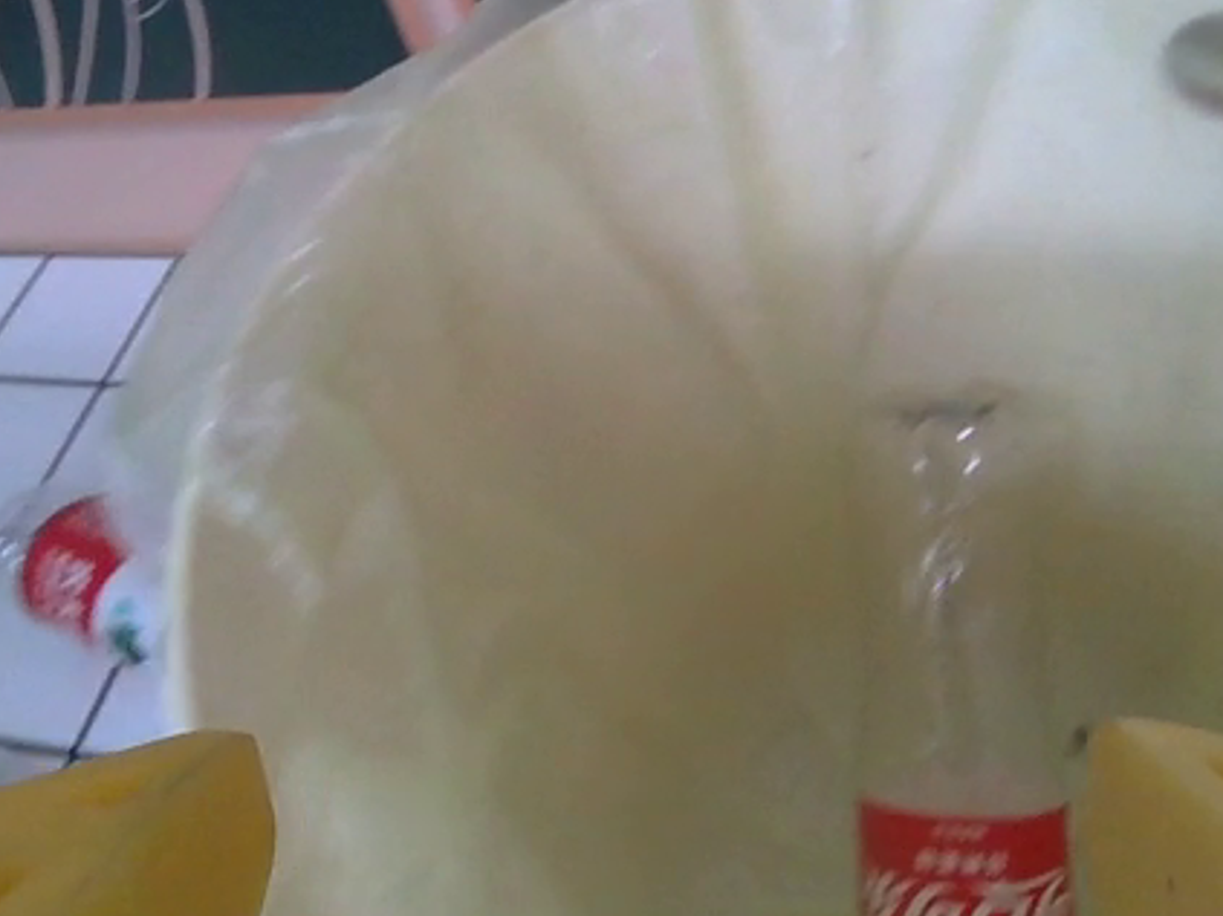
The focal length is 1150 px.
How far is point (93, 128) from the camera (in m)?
0.64
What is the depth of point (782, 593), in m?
0.41
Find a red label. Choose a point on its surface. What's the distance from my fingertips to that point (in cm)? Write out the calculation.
Where the fingertips would meet: pixel (672, 785), depth ≈ 9.3 cm
Red label: pixel (967, 874), depth ≈ 31.4 cm
Ahead = object depth - fingertip depth = 31.4 - 9.3 = 22.1 cm
Right of the fingertips ≈ 8.6 cm
Down from the fingertips ≈ 10.7 cm
Straight-line distance = sqrt(ahead^2 + right^2 + down^2) = sqrt(22.1^2 + 8.6^2 + 10.7^2) = 26.0 cm
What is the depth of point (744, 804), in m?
0.38
